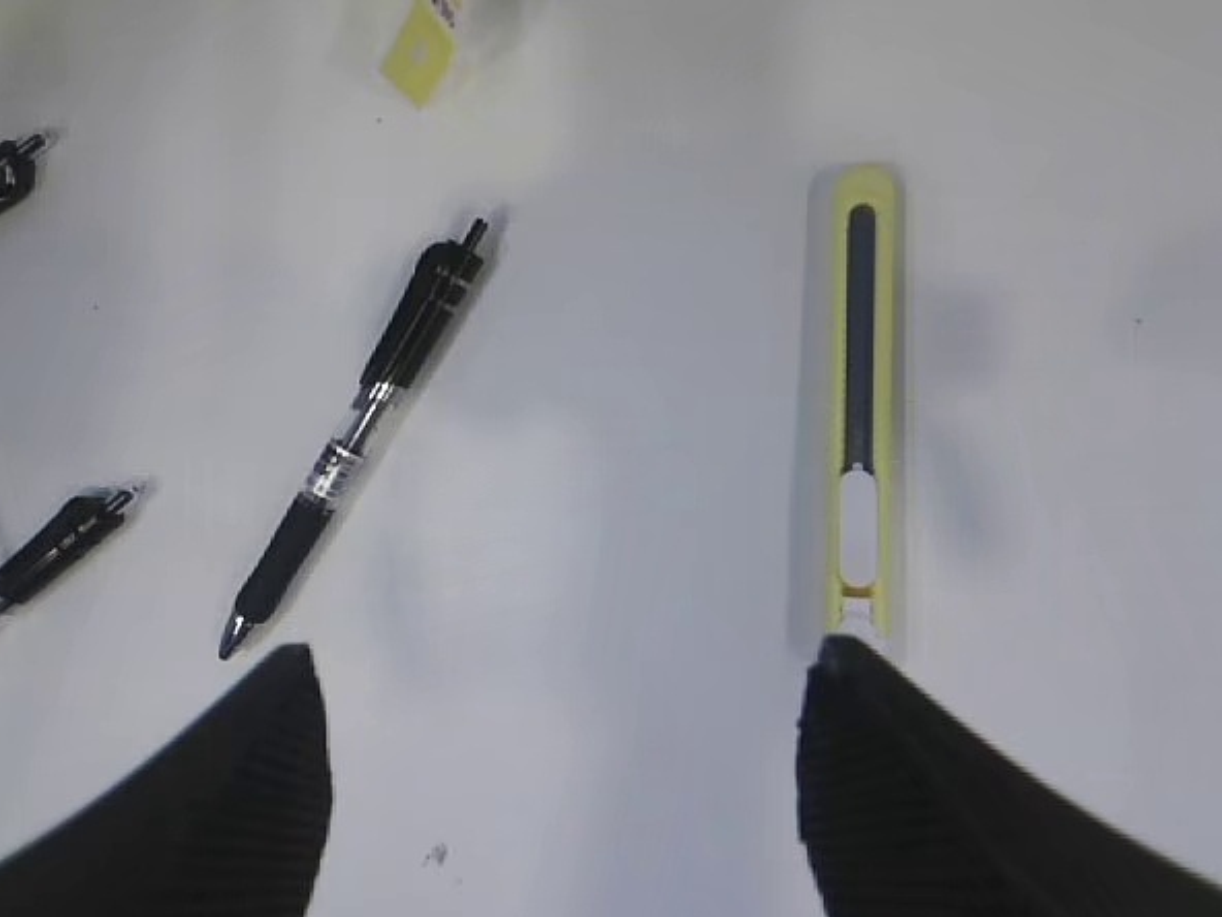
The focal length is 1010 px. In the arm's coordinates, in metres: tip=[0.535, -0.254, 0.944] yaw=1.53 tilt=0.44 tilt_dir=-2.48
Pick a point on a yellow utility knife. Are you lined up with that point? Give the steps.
Yellow utility knife: at (865, 201)
Going straight down, the gripper lands at: (709, 497)
Gap right in the picture: about 0.037 m
Gap up in the picture: about 0.076 m
Picture right, in the arm's axes = (cos(yaw), sin(yaw)) = (cos(1.53), sin(1.53)) = (0.041, 0.999)
Picture up, in the arm's axes = (-sin(yaw), cos(yaw)) = (-0.999, 0.041)
Move = gap right * picture right + gap up * picture up = 0.037 * (0.041, 0.999) + 0.076 * (-0.999, 0.041) = (-0.074, 0.040) m
Target = tip + move = (0.535, -0.254) + (-0.074, 0.040) = (0.461, -0.214) m
Length of the move = sqrt((-0.074)^2 + 0.040^2) = 0.084 m
Lined up (within 0.02 m)? 0.084 >= 0.02, so no
